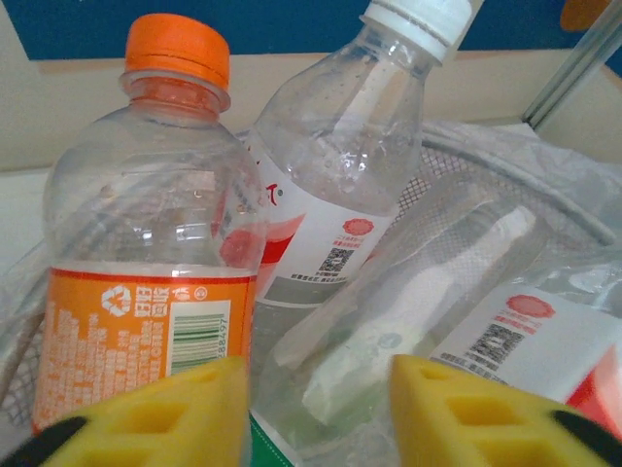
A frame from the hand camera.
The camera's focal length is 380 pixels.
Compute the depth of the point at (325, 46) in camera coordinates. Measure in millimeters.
481
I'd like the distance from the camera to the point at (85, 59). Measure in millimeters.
395
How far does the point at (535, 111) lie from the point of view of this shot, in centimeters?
73.9
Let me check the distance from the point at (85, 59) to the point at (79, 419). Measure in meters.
0.441
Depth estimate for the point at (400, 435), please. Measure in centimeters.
8.3
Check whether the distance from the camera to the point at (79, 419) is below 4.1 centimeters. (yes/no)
No
